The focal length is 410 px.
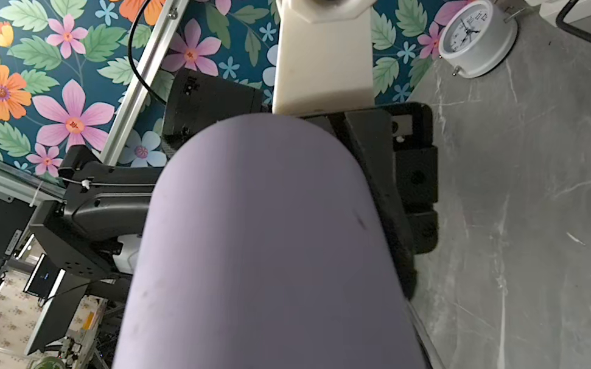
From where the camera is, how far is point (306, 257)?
0.276ft

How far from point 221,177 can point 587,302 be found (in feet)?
1.197

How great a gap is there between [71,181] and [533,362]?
44.0 centimetres

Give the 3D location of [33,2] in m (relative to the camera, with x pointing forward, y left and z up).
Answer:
(0.595, 0.400, 0.262)

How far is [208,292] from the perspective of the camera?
7.7cm

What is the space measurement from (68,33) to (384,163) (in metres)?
0.647

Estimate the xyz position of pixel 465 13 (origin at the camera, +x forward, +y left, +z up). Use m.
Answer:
(0.557, -0.226, 0.215)

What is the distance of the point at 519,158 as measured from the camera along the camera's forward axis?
0.456 meters

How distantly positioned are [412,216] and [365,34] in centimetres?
8.2

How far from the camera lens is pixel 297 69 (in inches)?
7.29

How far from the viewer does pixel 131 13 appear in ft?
2.045

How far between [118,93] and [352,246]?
68.2cm

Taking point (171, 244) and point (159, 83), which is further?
point (159, 83)

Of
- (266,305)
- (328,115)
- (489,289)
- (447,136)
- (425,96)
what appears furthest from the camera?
(425,96)

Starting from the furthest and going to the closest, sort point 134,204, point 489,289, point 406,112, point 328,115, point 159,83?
point 159,83 → point 489,289 → point 134,204 → point 406,112 → point 328,115

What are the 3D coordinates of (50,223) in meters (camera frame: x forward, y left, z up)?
(0.367, 0.227, -0.034)

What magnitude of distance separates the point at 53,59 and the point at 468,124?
0.633 metres

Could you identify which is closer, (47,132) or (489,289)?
(489,289)

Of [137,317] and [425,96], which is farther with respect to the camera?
[425,96]

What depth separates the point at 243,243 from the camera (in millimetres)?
85

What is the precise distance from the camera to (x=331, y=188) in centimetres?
10.6

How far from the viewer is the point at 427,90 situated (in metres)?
0.642

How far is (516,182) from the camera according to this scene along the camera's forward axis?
448 mm
